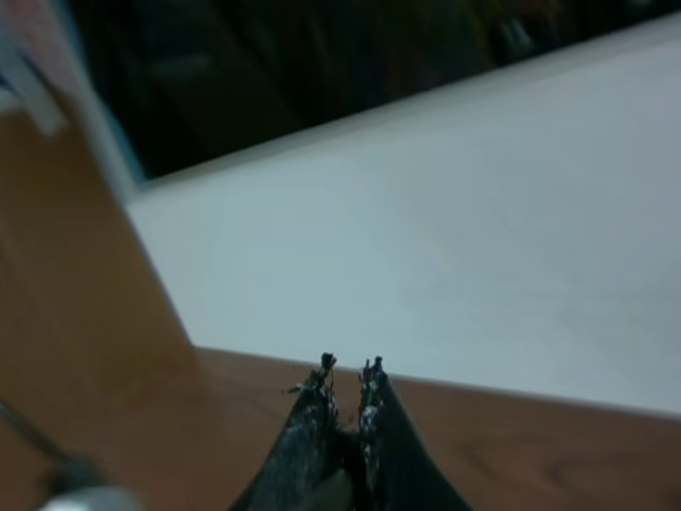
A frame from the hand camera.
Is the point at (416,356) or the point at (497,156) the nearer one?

The point at (497,156).

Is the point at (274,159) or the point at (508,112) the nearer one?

The point at (508,112).

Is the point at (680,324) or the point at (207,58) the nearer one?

The point at (680,324).

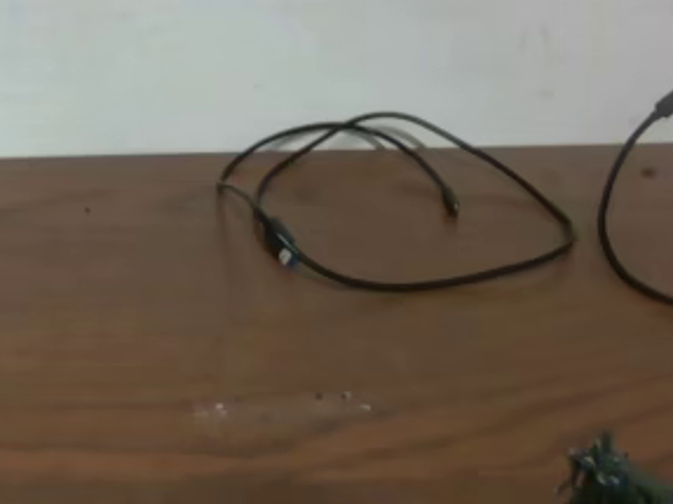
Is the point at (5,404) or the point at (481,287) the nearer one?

The point at (5,404).

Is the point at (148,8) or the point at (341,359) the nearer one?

The point at (341,359).

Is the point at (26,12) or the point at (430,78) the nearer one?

The point at (26,12).

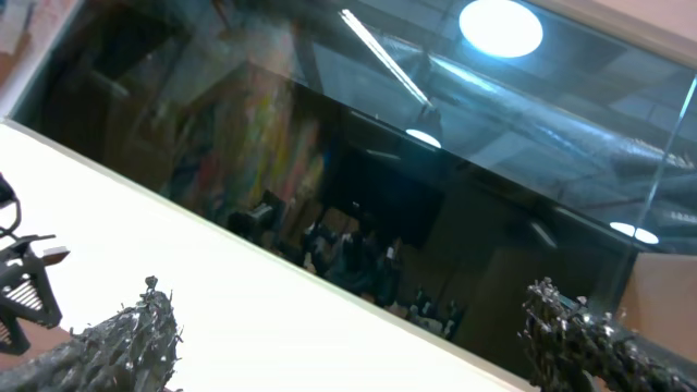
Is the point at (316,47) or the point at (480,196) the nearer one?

The point at (480,196).

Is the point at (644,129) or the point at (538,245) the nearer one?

The point at (538,245).

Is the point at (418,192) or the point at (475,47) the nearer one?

The point at (418,192).

